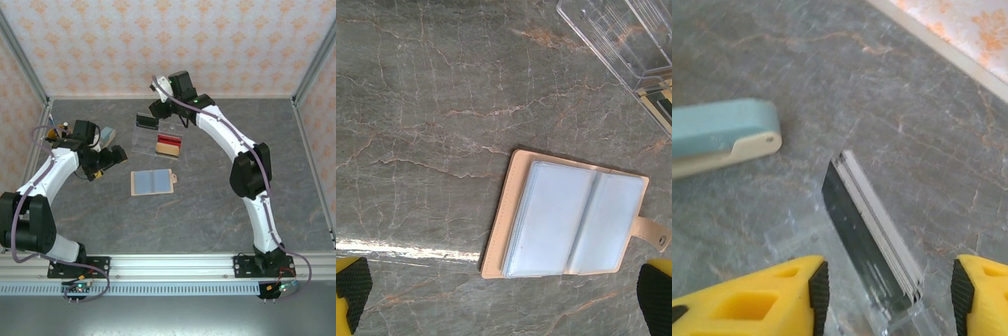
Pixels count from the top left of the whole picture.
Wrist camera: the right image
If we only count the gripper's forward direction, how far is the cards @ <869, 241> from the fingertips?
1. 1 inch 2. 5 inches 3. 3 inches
3. 3 inches
